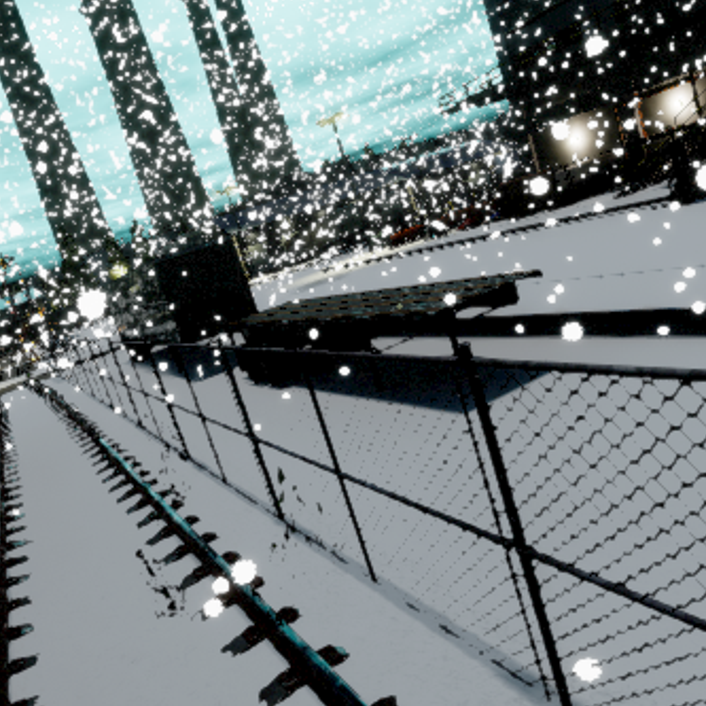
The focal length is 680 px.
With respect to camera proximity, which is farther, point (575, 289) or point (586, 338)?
point (575, 289)

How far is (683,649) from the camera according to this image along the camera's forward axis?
4.01 metres

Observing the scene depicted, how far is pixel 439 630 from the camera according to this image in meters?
4.69

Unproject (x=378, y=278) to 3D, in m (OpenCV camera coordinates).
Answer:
(1.16, -3.56, 33.31)

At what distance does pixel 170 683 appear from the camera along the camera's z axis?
4957mm

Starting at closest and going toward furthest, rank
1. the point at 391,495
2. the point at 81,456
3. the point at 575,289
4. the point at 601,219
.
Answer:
the point at 391,495 < the point at 81,456 < the point at 575,289 < the point at 601,219

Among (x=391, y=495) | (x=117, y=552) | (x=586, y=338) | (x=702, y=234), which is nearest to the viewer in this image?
(x=391, y=495)

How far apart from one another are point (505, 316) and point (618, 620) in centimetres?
1012

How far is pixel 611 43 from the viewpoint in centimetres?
3847

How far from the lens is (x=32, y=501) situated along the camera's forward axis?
11.3 metres

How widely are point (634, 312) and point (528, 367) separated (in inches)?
366

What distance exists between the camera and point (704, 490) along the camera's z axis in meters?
6.27

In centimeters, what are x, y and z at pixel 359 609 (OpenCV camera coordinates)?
(4, 197, 516)

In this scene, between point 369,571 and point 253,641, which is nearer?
point 253,641

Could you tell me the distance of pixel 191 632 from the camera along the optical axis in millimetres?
5549

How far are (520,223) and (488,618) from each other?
106 ft

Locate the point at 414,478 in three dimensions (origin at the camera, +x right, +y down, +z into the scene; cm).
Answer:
(70, 146, 790)

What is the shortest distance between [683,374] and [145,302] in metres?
23.7

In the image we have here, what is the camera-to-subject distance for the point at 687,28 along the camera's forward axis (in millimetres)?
35103

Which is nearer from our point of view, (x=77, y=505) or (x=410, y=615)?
(x=410, y=615)

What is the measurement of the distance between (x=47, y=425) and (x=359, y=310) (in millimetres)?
11195

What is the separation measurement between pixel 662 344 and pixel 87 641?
9025 millimetres

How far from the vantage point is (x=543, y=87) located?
43.5m
